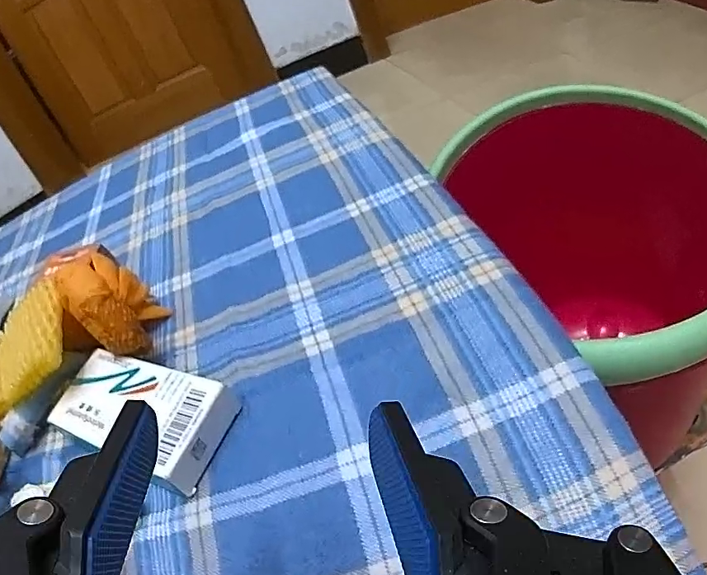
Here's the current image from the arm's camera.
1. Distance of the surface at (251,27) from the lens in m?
1.60m
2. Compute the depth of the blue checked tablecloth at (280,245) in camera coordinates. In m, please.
0.29m
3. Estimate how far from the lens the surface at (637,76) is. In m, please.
1.34m
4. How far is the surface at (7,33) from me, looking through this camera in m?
1.47m
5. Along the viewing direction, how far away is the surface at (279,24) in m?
1.64m
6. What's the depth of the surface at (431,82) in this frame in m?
1.60m
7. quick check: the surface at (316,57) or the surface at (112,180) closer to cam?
the surface at (112,180)
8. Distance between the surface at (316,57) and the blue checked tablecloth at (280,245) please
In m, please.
1.68m
